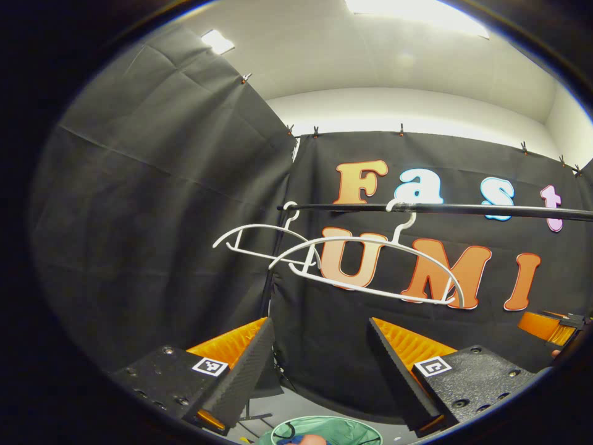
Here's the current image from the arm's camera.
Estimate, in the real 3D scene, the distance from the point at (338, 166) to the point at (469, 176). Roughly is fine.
68 cm

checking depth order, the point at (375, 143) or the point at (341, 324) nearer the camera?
The point at (341, 324)

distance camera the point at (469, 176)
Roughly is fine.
62 cm

